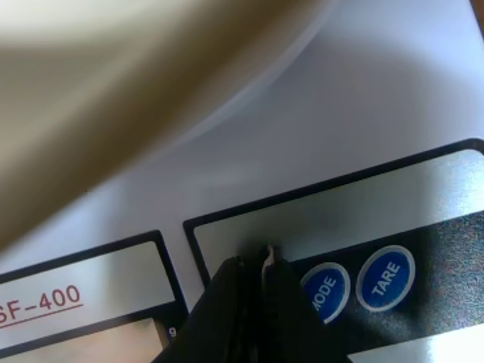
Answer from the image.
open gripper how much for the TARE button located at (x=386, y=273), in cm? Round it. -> Roughly 1 cm.
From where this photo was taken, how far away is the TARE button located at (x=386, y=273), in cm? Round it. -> Roughly 9 cm.
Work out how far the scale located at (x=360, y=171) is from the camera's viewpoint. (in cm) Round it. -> Roughly 9 cm.
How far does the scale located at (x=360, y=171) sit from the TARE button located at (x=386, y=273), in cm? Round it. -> Roughly 2 cm.
